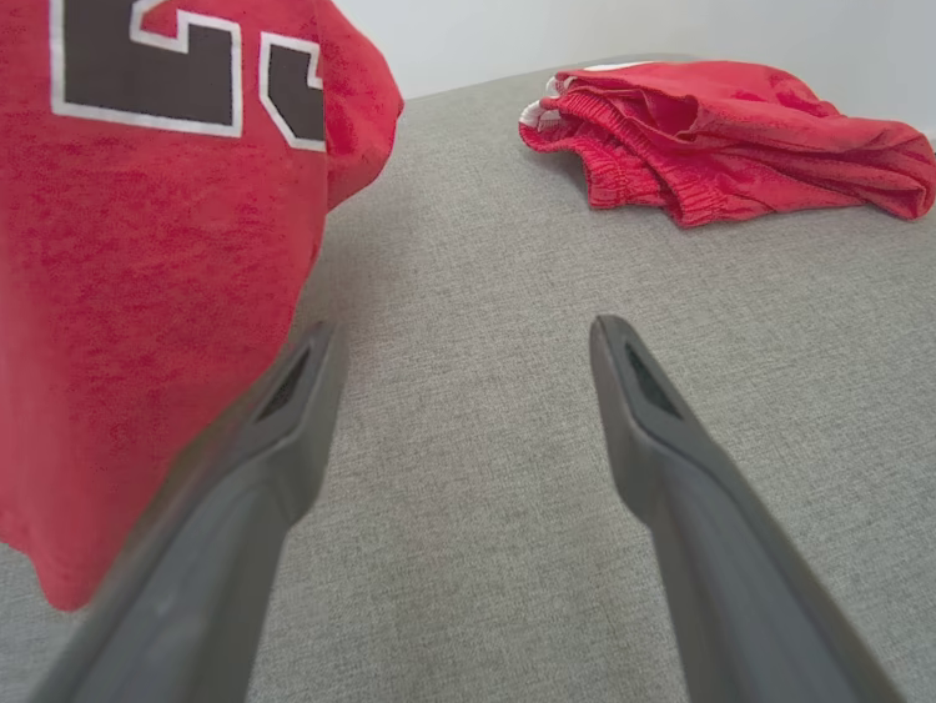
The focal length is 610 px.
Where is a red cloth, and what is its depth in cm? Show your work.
Location: (706, 140)
Opposite edges: (532, 147), (925, 139)
Span in the image = √((925 − 532)² + (147 − 139)²) = 393 px
Actual span ≈ 19.0 cm
Distance from the camera = focal length × actual span / span in the image = 610 × 19.0 / 393 = 29.5 cm
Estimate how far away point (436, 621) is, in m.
0.18
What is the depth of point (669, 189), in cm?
29.6
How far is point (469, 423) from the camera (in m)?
0.22
